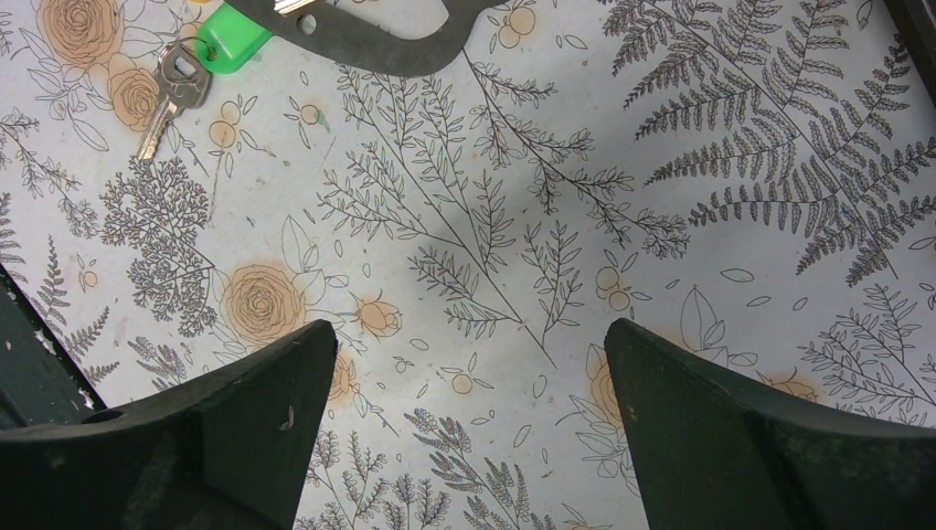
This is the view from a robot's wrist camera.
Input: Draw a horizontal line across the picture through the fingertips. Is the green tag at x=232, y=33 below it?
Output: no
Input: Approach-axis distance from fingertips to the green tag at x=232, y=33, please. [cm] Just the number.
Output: 11.6
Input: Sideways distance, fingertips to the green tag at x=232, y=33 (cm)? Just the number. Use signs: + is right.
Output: -9.8
